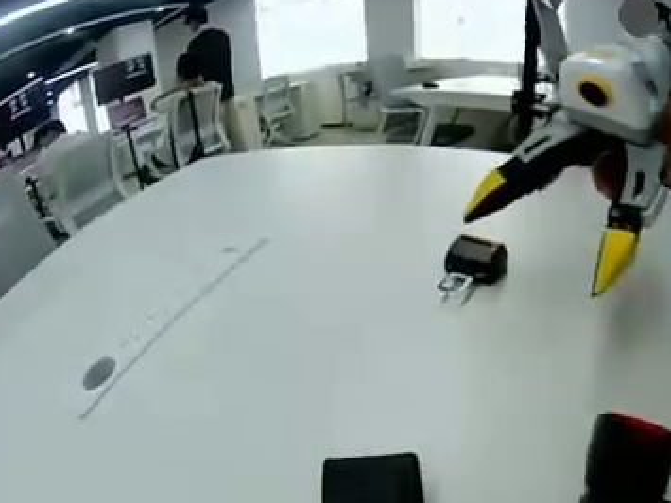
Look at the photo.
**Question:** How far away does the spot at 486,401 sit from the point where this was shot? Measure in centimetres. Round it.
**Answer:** 22 centimetres

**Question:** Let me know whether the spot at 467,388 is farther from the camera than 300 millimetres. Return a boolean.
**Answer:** false

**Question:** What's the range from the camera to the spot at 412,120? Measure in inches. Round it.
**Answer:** 86 inches

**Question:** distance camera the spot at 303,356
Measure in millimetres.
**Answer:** 294 millimetres

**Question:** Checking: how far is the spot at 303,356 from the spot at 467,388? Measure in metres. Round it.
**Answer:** 0.12 metres

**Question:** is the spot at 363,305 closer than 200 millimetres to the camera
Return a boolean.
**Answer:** false

